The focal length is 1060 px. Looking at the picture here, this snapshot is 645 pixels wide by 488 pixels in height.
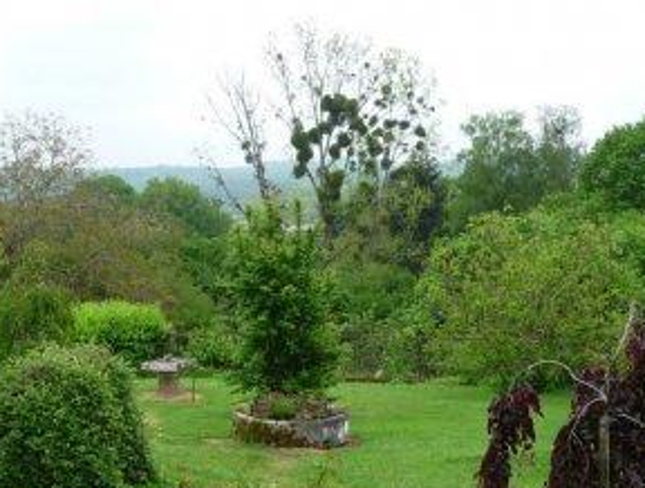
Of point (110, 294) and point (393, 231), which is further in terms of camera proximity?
point (393, 231)

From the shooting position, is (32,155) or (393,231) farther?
(393,231)

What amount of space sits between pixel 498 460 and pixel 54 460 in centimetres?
467

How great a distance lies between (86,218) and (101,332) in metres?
5.79

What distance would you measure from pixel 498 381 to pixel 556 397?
5.61 feet

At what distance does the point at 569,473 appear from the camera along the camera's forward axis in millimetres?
10145

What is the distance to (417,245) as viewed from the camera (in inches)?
1637

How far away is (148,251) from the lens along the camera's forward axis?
105 feet

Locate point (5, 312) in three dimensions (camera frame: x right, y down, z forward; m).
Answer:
(-6.22, 1.33, 20.39)

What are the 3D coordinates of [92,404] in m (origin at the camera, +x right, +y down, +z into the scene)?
(-2.55, 1.78, 11.57)

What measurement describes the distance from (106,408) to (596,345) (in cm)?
1063

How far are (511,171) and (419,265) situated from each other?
11.6 m

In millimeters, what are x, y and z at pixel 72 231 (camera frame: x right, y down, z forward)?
(-7219, -361, 30310)

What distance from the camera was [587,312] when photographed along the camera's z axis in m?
19.6

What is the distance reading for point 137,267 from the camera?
30.4 m

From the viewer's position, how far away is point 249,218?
17.5 meters

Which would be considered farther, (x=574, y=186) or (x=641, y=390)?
(x=574, y=186)

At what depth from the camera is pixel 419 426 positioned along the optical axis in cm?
1773

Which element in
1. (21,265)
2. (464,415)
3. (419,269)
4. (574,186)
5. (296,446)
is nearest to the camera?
(296,446)

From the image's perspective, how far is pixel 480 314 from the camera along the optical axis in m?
20.3

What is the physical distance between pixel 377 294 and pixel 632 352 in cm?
2530

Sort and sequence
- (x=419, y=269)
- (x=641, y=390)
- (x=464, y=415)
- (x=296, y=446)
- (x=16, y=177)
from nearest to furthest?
(x=641, y=390) < (x=296, y=446) < (x=464, y=415) < (x=16, y=177) < (x=419, y=269)

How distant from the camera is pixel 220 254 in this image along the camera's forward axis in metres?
39.8
